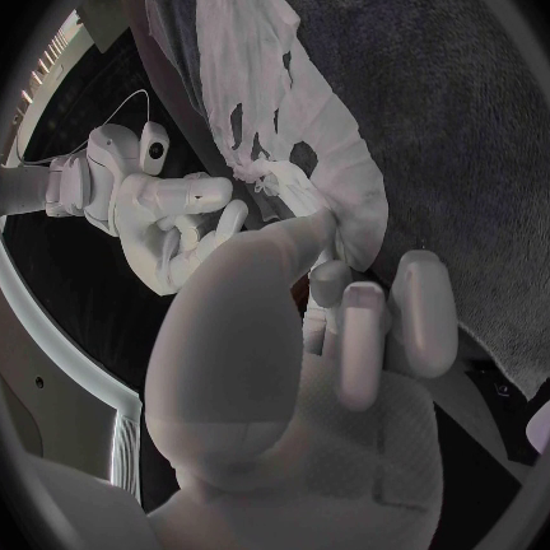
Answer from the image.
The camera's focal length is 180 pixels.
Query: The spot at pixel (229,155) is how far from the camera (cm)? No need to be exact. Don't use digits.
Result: Twenty centimetres
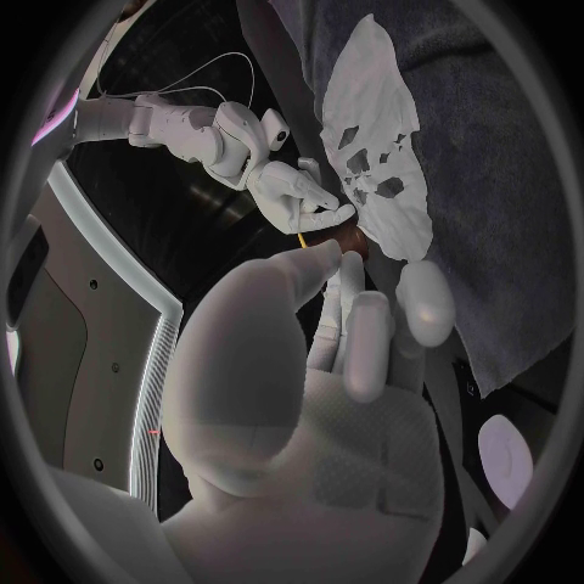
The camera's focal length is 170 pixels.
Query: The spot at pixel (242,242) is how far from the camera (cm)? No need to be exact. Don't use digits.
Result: One hundred twenty-seven centimetres
